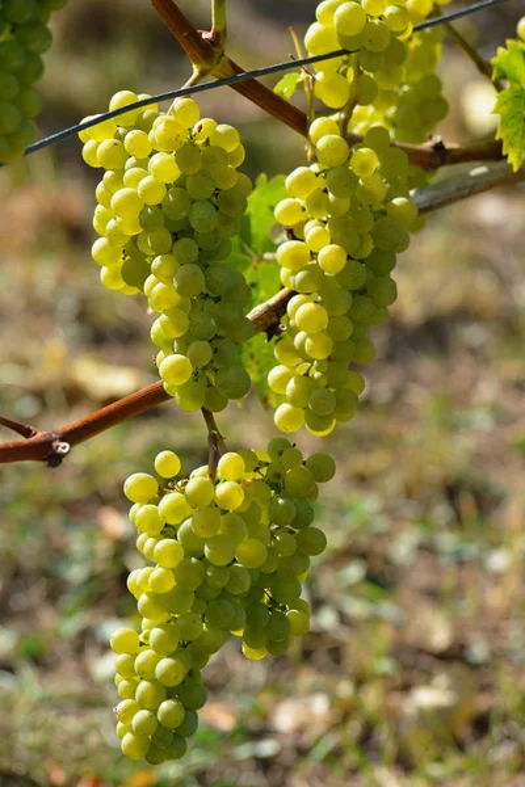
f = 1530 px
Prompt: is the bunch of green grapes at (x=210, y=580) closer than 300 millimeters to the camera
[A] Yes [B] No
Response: B

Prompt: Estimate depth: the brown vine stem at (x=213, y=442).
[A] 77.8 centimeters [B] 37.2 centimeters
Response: A

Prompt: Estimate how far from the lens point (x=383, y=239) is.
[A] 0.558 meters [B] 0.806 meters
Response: B

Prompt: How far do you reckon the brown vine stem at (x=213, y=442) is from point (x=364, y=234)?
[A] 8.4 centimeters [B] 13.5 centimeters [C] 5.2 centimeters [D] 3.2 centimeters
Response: B

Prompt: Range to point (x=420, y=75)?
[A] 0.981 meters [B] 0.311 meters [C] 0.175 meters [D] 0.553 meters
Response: A

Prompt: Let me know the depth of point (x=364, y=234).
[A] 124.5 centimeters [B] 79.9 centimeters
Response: B

